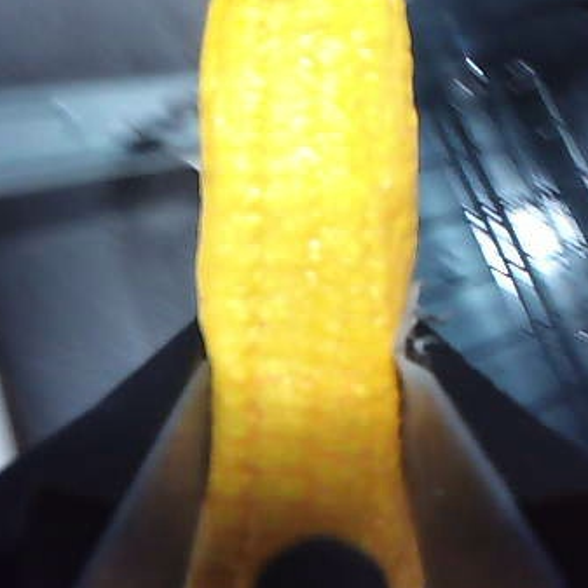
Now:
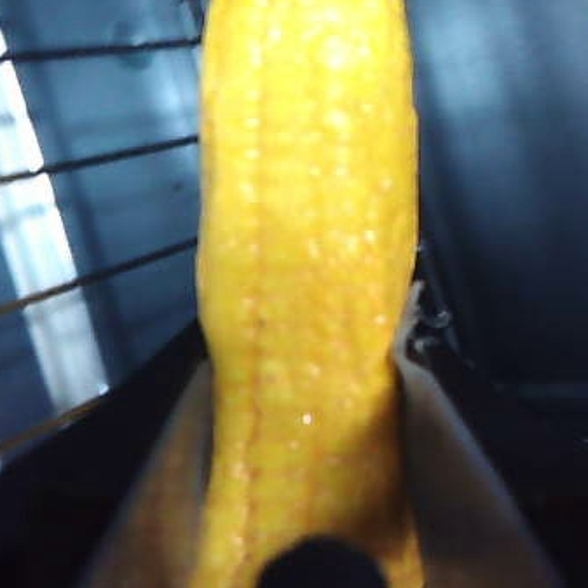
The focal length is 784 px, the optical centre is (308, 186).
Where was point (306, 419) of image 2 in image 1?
moved
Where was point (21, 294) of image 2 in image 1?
hidden
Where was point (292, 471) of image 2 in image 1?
moved
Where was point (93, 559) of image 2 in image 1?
on the gripper
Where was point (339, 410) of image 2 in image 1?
moved
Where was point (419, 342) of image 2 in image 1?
on the gripper
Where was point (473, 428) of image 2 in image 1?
on the gripper
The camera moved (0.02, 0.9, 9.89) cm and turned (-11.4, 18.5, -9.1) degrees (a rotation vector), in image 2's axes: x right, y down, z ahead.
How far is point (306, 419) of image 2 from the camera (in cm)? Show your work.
In image 1: it moved, so can't triangulate
Depth ≈ 10.9 cm
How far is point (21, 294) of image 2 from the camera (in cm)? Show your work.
In image 1: hidden, so can't triangulate
Depth ≈ 22.5 cm
